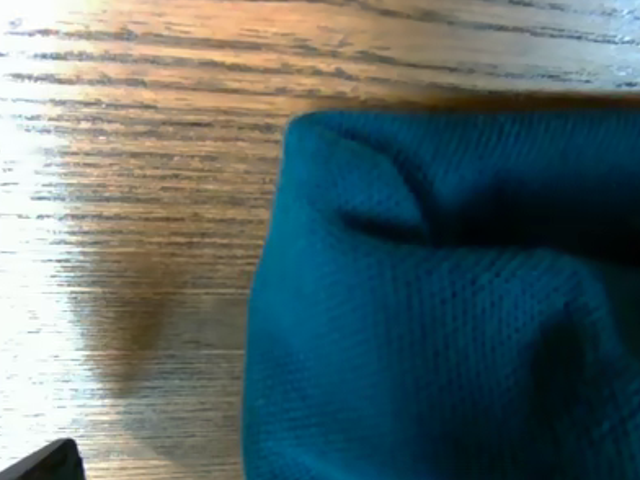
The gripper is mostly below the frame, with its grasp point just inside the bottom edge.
Prompt: What's the left-right and up-down distance between where the gripper is pointing and the cloth at <544, 343>?
Response: right: 3.2 centimetres, up: 3.3 centimetres

